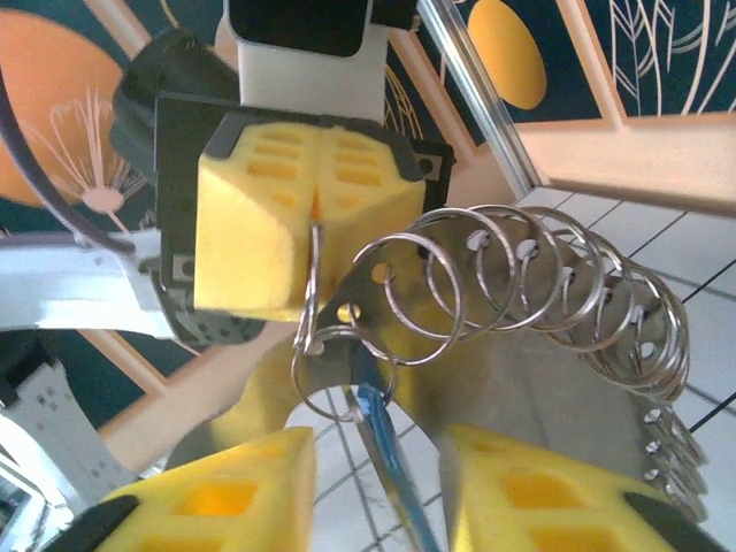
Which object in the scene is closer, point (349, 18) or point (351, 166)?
point (351, 166)

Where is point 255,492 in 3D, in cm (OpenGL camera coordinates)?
(-1.6, -3.1, -6.6)

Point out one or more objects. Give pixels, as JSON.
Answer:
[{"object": "key", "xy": [377, 443]}]

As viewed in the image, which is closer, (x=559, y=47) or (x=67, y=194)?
(x=559, y=47)

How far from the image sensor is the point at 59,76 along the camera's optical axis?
0.642 metres

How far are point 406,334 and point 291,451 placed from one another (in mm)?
34

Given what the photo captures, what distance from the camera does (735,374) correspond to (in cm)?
36.1

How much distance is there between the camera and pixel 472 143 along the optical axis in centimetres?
83.1

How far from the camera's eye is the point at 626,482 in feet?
0.215

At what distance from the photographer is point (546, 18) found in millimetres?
572

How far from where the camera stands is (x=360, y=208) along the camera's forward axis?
3.49 inches

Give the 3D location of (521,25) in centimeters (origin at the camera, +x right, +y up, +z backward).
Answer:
(21.3, 35.2, -62.2)

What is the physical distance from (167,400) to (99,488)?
1.158ft

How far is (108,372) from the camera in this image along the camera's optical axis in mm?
781

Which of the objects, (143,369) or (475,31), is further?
(143,369)

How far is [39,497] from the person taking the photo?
438 mm

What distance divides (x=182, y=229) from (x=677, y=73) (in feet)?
1.746

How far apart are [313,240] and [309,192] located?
0.60 inches
